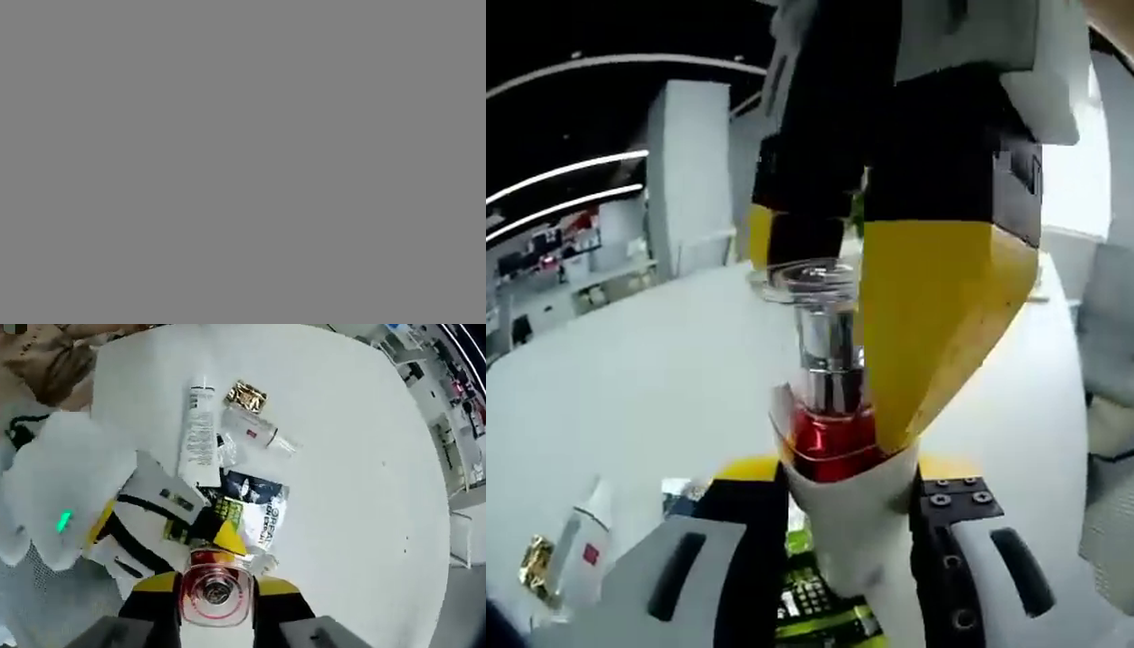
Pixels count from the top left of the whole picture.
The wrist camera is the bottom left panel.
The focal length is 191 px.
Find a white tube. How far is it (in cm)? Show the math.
Location: (200, 437)
Endpoints: (181, 432), (218, 432)
Size in the image = 218 - 181 = 37 px
Real size: about 5.2 cm
Distance from the camera = focal length * real size / size in the image = 191 * 5.2 / 37 = 26.8 cm
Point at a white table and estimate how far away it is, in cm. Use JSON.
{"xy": [364, 456], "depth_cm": 30.8}
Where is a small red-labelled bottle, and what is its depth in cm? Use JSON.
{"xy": [257, 430], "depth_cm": 26.5}
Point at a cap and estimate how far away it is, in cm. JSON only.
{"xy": [215, 591], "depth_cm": 9.4}
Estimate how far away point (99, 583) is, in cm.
23.4
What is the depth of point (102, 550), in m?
0.12
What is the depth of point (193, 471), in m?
0.26
